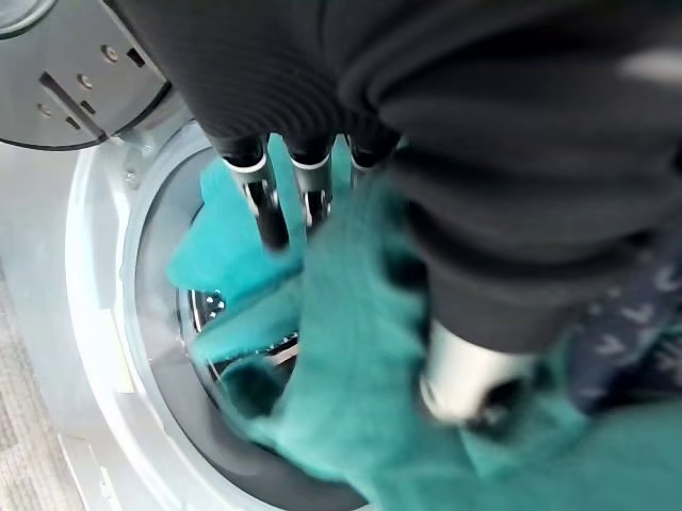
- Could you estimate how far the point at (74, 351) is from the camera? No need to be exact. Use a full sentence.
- The picture puts the point at (74, 351) at a depth of 33 cm.
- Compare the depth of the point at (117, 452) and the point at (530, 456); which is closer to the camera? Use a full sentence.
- Looking at the point at (117, 452) and the point at (530, 456), the camera sits closer to the point at (530, 456).
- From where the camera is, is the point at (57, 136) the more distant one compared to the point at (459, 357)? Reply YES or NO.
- YES
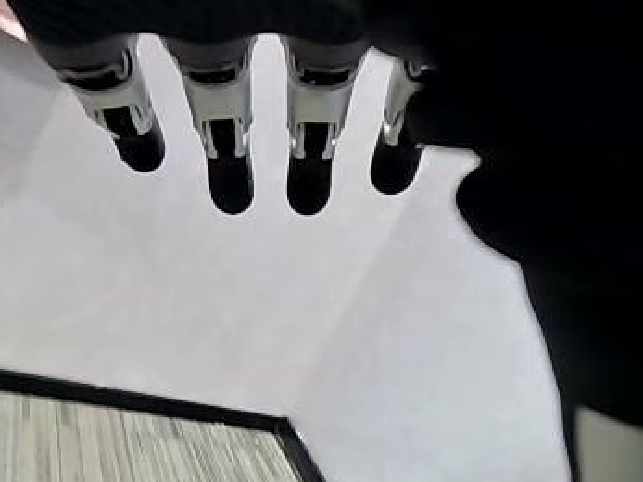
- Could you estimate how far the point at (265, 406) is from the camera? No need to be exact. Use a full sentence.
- The picture puts the point at (265, 406) at a depth of 109 cm.
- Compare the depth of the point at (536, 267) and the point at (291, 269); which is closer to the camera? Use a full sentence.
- Looking at the point at (536, 267) and the point at (291, 269), the camera sits closer to the point at (536, 267).
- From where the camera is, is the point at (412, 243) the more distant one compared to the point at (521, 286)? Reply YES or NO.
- YES
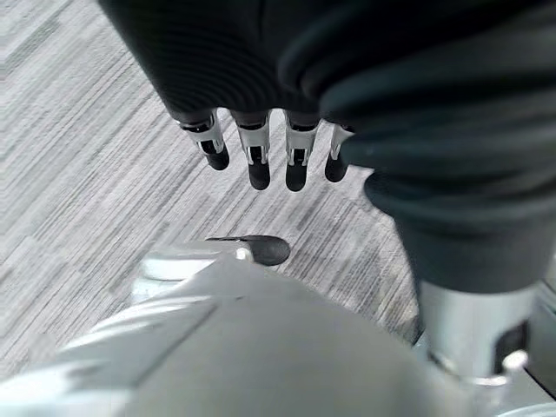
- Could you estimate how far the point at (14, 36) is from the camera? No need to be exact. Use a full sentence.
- The picture puts the point at (14, 36) at a depth of 50 cm.
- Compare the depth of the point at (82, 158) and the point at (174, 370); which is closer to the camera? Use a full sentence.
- Looking at the point at (82, 158) and the point at (174, 370), the camera sits closer to the point at (174, 370).
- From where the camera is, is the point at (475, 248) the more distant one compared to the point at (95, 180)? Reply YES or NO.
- NO
